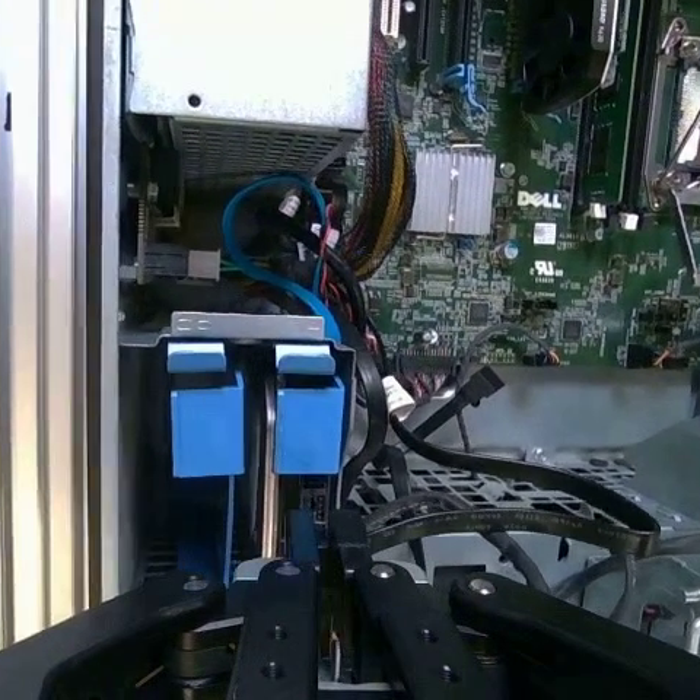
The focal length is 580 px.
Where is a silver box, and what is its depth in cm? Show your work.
Location: (261, 94)
Edges: (130, 89), (366, 89)
Size in the image = 366 - 130 = 236 px
Physical size ≈ 6.1 cm
Distance = focal length * physical size / size in the image = 580 * 6.1 / 236 = 15.0 cm
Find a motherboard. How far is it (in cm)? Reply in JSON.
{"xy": [582, 255], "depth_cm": 32.0}
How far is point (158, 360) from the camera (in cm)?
16.5
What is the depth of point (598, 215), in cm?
29.7
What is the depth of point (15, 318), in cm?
30.2
